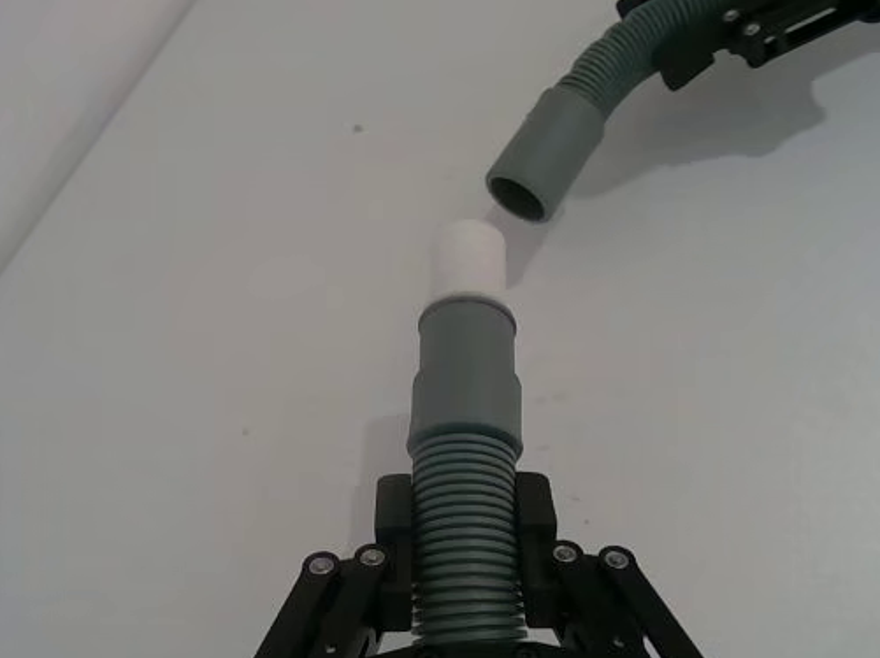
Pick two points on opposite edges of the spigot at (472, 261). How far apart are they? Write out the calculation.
Physical size ≈ 1.8 cm
Edges: (432, 261), (504, 261)
Size in pixels = 504 - 432 = 72 px
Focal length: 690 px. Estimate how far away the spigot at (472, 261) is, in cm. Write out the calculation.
Distance from the camera = focal length · physical size / size in pixels = 690 · 1.8 / 72 = 17.2 cm
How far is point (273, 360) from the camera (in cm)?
25.4
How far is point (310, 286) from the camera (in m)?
0.271
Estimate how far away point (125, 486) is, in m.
0.234
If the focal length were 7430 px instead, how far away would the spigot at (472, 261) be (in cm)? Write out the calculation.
Distance from the camera = focal length · physical size / size in pixels = 7430 · 1.8 / 72 = 185.8 cm
